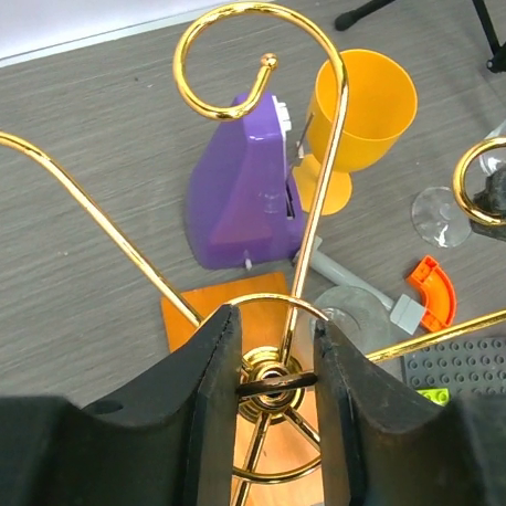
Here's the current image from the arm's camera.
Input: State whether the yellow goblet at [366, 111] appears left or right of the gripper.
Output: right
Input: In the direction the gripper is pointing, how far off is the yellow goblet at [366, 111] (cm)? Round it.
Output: 29cm
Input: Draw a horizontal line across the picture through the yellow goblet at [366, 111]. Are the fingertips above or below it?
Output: below
